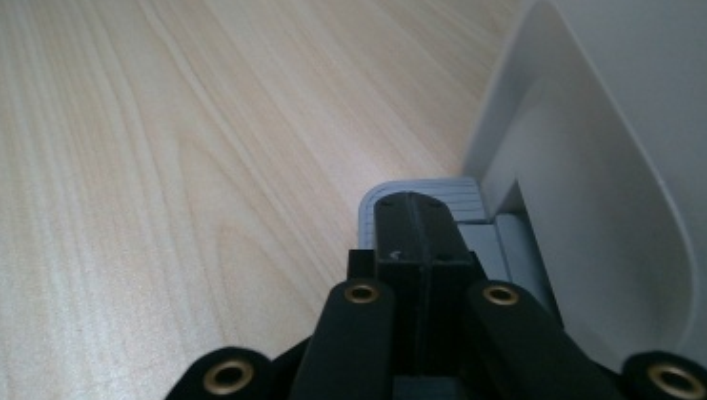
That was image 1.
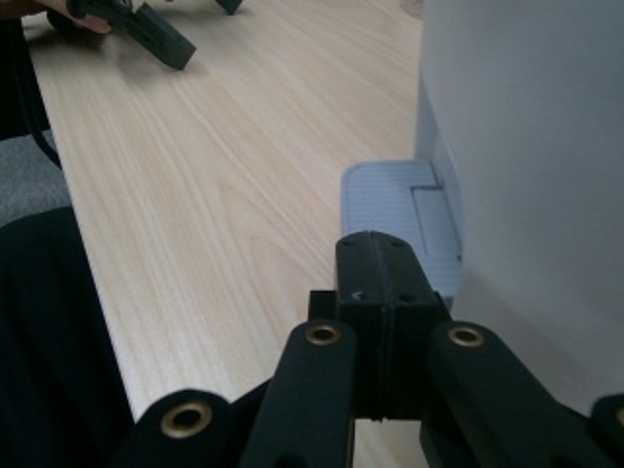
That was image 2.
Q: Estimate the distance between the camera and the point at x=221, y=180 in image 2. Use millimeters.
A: 222
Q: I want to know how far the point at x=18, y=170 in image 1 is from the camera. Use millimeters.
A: 131
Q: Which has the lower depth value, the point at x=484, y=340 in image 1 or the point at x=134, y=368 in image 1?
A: point at x=484, y=340 in image 1
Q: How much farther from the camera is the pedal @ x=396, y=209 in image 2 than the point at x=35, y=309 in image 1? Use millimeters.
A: 52
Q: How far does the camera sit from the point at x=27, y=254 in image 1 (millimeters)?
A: 116
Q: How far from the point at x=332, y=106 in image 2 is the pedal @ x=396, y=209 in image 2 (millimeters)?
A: 122
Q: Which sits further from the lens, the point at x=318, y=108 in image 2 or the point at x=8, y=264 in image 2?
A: point at x=8, y=264 in image 2
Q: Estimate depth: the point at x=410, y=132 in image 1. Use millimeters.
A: 162
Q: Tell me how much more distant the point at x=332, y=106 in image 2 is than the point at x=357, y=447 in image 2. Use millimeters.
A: 124
